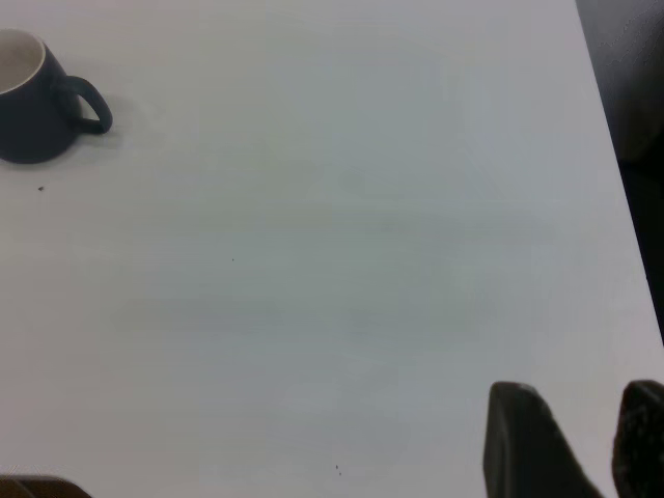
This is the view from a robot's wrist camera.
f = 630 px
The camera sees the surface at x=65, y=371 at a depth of 0.484 m.
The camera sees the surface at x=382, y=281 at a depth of 0.525 m.
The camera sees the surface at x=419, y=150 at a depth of 0.592 m.
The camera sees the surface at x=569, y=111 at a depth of 0.618 m.
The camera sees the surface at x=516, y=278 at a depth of 0.528 m.
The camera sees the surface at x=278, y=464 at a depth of 0.453 m.
